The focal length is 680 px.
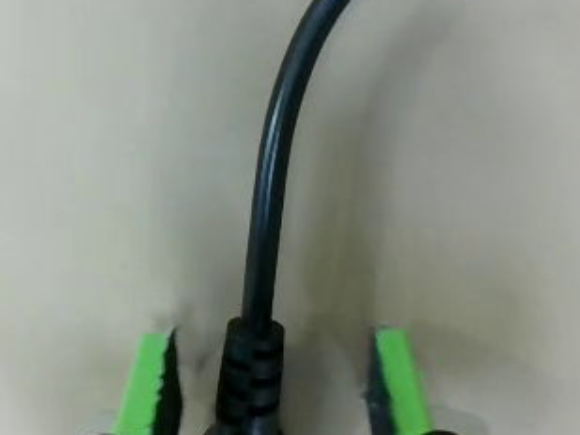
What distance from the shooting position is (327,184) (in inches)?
6.35

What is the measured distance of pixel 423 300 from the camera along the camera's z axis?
164 millimetres

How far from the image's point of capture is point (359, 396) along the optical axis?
6.65 inches

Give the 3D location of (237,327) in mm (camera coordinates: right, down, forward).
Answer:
(-11, 24, 146)

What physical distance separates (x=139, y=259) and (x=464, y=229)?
80mm

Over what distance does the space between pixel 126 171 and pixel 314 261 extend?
0.051 meters

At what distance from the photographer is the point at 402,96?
15.7 centimetres

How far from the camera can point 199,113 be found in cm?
16.0

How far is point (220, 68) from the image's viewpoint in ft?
0.519

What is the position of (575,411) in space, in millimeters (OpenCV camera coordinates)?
(77, 52, 167)

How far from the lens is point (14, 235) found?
167 millimetres

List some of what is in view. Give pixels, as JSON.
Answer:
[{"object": "cable", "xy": [274, 120]}]

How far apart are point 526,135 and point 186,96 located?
0.270 feet

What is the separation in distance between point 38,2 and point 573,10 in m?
0.133

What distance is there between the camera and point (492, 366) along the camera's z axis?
0.545 ft
